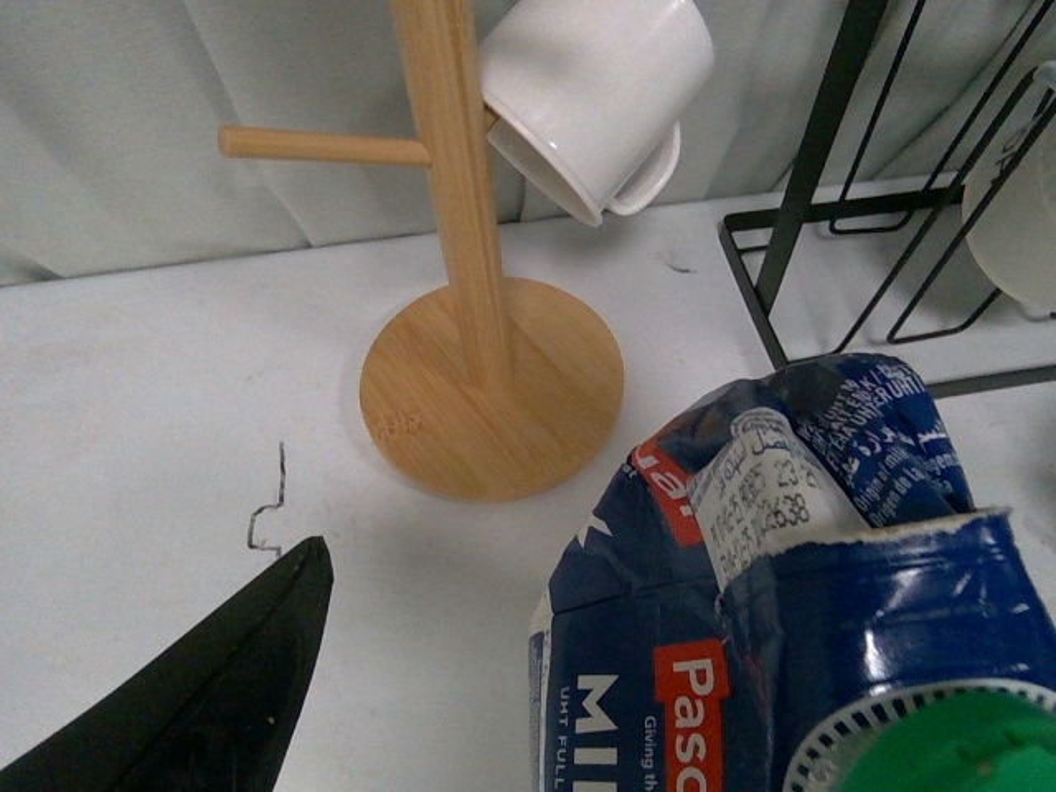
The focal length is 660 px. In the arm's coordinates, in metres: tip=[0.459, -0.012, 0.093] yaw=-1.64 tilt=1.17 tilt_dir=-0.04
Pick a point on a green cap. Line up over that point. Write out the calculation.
Green cap: at (977, 741)
Going straight down, the gripper lands at: (576, 644)
Error right in the picture ≈ 0.027 m
Error up in the picture ≈ -0.035 m
Picture right, in the arm's axes = (cos(yaw), sin(yaw)) = (cos(-1.64), sin(-1.64)) = (-0.069, -0.998)
Picture up, in the arm's axes = (-sin(yaw), cos(yaw)) = (0.998, -0.069)
Move = error right × picture right + error up × picture up = 0.027 × (-0.069, -0.998) + (-0.035) × (0.998, -0.069) = (-0.037, -0.025) m
New position = tip + move = (0.459, -0.012) + (-0.037, -0.025) = (0.422, -0.037) m
Length of the move = √((-0.037)² + (-0.025)²) = 0.045 m
Lined up to begin with (within 0.02 m)? 0.045 ≥ 0.02, so no
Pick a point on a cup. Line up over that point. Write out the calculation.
Cup: at (588, 81)
Going straight down, the gripper lands at: (576, 644)
Error right in the picture ≈ 0.007 m
Error up in the picture ≈ 0.153 m
Picture right, in the arm's axes = (cos(yaw), sin(yaw)) = (cos(-1.64), sin(-1.64)) = (-0.069, -0.998)
Picture up, in the arm's axes = (-sin(yaw), cos(yaw)) = (0.998, -0.069)
Move = error right × picture right + error up × picture up = 0.007 × (-0.069, -0.998) + 0.153 × (0.998, -0.069) = (0.152, -0.018) m
New position = tip + move = (0.459, -0.012) + (0.152, -0.018) = (0.611, -0.030) m
Length of the move = √(0.152² + (-0.018)²) = 0.153 m
Lined up to begin with (within 0.02 m)? 0.153 ≥ 0.02, so no
